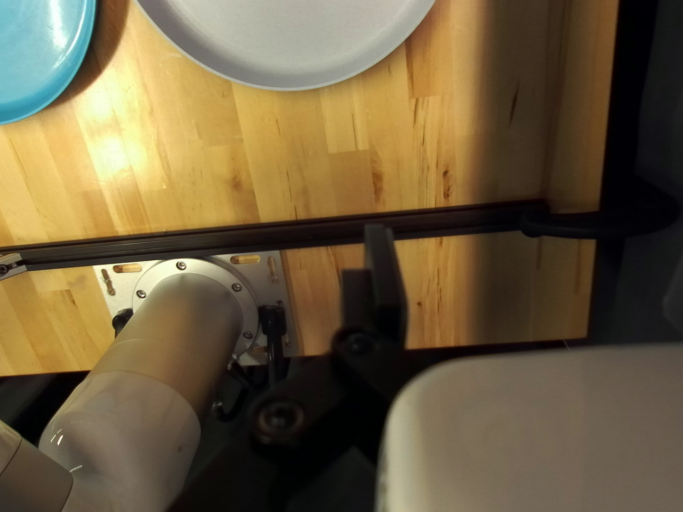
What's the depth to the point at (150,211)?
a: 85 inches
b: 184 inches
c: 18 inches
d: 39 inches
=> c
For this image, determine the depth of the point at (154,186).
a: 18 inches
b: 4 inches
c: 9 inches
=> a
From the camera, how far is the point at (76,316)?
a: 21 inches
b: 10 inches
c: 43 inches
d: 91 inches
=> a
